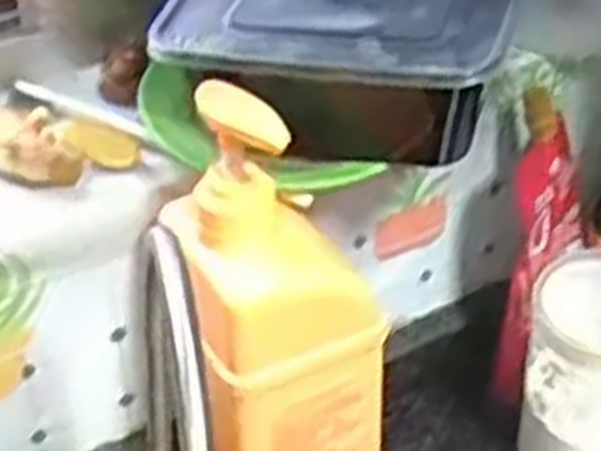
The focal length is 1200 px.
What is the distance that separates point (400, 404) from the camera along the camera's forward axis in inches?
29.32

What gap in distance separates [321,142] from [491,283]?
0.760ft

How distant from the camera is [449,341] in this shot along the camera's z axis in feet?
2.462

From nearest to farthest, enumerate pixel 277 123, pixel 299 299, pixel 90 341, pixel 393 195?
pixel 277 123 → pixel 299 299 → pixel 90 341 → pixel 393 195

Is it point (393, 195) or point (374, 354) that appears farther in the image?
point (393, 195)

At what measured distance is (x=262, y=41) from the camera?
550 mm

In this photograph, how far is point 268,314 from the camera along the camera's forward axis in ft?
1.750

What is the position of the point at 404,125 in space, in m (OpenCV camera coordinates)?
(0.049, -0.047, 0.560)

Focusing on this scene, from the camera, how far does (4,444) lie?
24.40 inches

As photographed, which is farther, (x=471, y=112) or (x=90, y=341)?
(x=90, y=341)

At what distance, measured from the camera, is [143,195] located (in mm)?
586

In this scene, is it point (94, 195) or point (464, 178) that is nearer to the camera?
point (94, 195)

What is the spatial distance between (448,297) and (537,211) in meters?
0.099

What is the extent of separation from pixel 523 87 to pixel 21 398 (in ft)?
1.063

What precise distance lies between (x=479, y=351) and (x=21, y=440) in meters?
0.292

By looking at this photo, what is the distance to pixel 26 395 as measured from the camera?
0.609 m

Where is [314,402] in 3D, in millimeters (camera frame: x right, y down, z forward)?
(6, 82, 557)

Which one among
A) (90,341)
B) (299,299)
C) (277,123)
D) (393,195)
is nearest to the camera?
(277,123)

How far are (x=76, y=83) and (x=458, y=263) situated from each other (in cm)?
26.2

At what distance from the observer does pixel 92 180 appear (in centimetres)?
58.7

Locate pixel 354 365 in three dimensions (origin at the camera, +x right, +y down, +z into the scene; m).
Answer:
(0.026, 0.067, 0.569)

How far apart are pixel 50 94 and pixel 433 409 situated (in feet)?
1.006

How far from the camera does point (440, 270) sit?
0.739m
